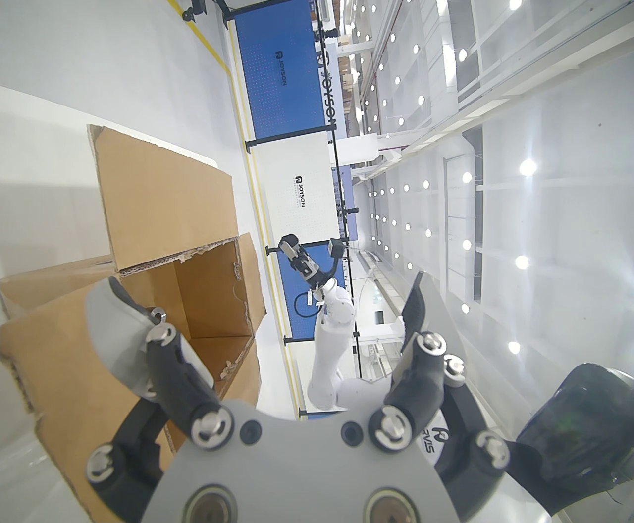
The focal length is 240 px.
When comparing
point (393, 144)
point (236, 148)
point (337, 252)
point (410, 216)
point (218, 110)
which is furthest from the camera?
point (410, 216)

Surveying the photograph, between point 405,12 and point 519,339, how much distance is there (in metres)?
7.04

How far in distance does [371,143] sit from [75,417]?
6090 mm

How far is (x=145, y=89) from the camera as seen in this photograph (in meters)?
1.32

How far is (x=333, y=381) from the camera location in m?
0.73

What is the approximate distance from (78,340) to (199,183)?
9.11 inches

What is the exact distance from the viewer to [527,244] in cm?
360.3

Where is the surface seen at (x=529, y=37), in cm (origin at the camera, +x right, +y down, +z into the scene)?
(302.3, -304.6, 271.5)

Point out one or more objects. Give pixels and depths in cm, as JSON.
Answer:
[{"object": "box", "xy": [173, 198], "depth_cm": 27.0}]

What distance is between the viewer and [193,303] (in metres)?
0.52

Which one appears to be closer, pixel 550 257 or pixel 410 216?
pixel 550 257

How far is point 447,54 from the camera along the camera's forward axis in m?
4.00

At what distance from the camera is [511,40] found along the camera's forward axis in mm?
2969

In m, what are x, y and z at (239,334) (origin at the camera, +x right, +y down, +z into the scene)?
(-0.142, 0.152, 0.525)

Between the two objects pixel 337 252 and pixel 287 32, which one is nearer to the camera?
pixel 337 252

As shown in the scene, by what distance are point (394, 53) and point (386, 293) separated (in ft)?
20.24

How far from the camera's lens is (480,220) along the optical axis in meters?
4.54

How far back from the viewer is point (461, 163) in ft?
15.04
